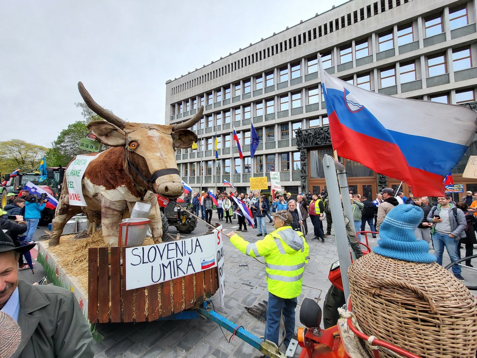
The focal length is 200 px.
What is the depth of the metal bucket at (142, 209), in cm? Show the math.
Edges: (132, 209), (150, 209)
Real size ≈ 24.5 cm
Size in pixels = 150 - 132 = 18 px
Depth = focal length * real size / size in pixels = 200 * 24.5 / 18 = 272.2 cm
